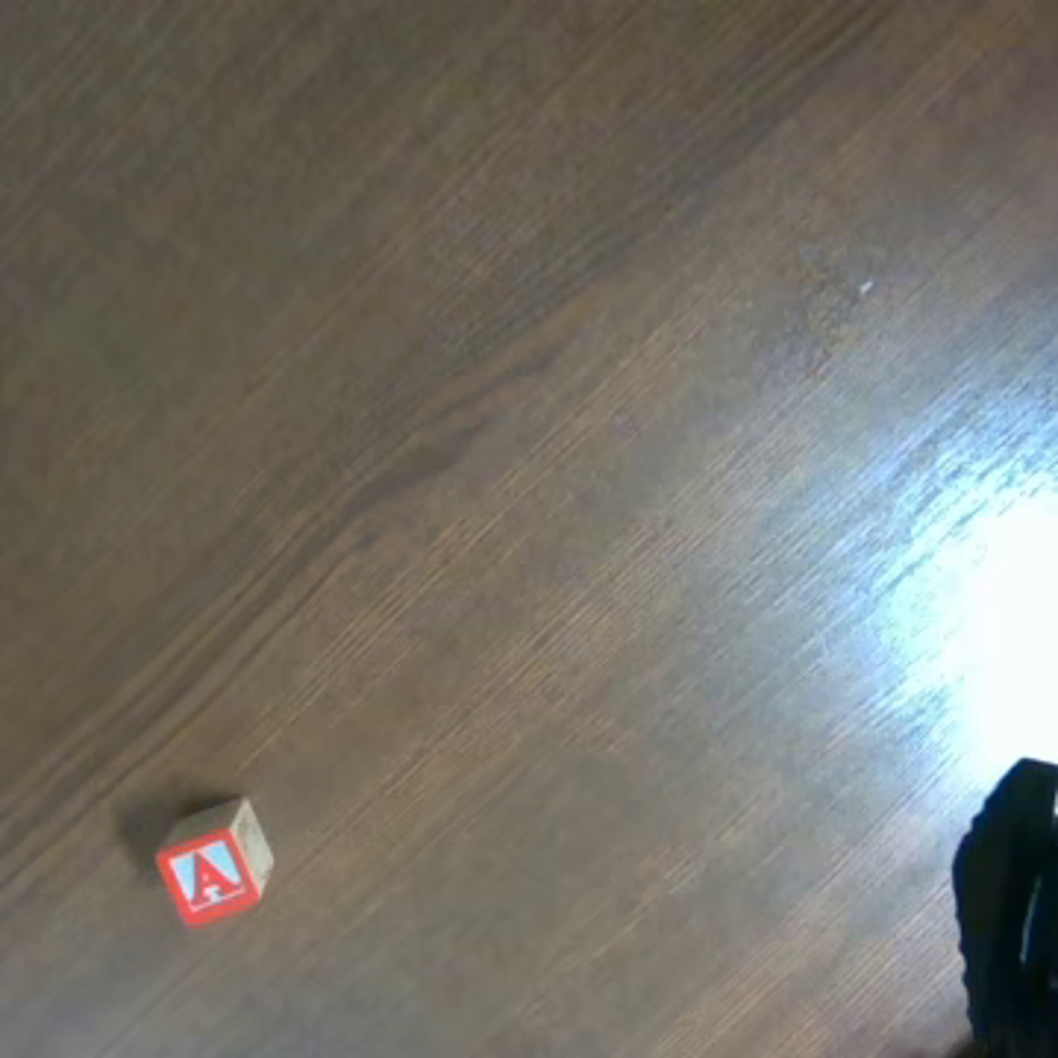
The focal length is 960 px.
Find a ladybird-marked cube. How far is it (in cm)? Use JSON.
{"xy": [218, 856], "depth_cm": 34.6}
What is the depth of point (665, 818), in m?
0.370
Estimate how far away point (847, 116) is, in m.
0.344
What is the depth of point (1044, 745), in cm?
36.3
